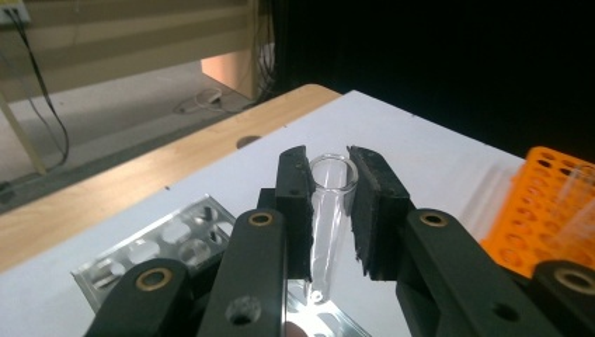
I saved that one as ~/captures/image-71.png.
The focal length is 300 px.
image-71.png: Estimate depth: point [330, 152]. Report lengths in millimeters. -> 428
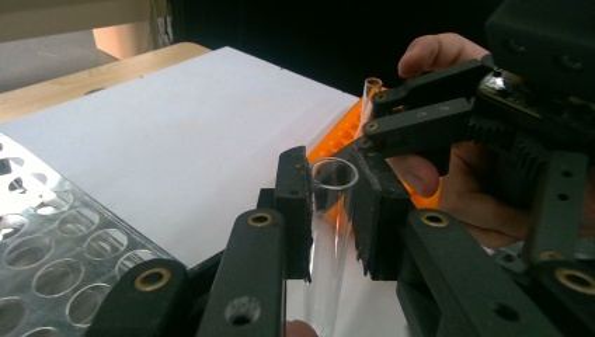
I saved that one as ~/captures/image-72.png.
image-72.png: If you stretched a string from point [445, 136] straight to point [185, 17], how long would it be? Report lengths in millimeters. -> 1416
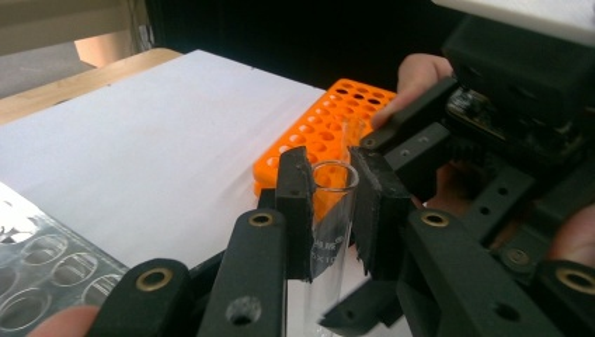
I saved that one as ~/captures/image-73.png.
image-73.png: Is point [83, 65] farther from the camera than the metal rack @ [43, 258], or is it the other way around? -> point [83, 65]
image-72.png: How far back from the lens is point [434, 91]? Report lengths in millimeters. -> 163
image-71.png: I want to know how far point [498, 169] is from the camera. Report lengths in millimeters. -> 426
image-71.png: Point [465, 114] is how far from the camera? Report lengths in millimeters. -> 1016
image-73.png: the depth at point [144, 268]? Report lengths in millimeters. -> 61
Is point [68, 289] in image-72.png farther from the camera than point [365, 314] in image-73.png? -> Yes.
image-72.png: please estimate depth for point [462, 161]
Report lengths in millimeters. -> 183
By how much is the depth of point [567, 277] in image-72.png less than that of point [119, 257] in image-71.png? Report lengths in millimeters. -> 136
